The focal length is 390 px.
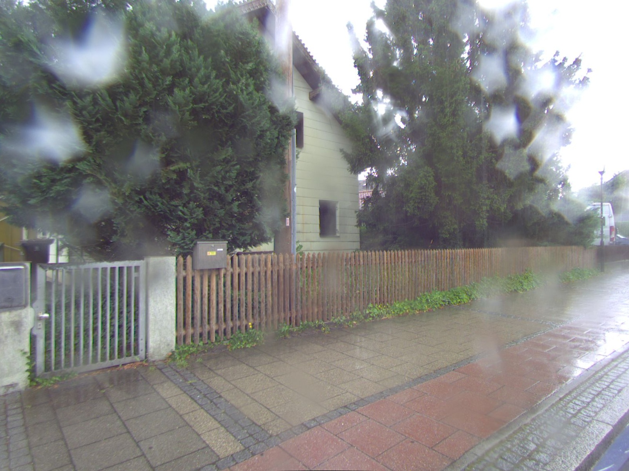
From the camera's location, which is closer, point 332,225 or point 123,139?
point 123,139

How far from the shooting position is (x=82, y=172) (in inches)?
157

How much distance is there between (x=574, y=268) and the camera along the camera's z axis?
12.3 meters

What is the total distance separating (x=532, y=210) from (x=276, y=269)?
30.9ft

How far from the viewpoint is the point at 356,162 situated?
10.6 metres

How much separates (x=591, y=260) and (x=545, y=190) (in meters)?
4.67

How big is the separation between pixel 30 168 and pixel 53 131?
0.51 meters

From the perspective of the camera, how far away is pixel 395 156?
1083cm

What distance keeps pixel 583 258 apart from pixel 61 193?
14758 millimetres

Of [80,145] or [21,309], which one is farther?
[21,309]

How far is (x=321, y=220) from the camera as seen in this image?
41.1 feet

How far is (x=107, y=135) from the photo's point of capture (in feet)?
13.3

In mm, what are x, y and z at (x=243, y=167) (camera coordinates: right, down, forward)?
(-893, -830, 4932)

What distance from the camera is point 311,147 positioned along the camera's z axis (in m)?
12.2

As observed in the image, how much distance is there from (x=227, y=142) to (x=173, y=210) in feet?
3.25

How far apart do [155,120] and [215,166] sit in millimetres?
773

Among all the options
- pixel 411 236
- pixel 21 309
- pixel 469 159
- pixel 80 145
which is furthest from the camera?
pixel 411 236

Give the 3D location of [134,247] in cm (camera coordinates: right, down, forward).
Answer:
(-239, 15, 528)

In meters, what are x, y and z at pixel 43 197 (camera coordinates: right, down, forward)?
(-2.84, -0.39, 4.19)

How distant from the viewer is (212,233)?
537 centimetres

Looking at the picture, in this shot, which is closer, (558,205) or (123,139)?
(123,139)

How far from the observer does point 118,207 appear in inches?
170

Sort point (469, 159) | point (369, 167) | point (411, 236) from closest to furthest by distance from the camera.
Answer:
point (469, 159) < point (369, 167) < point (411, 236)
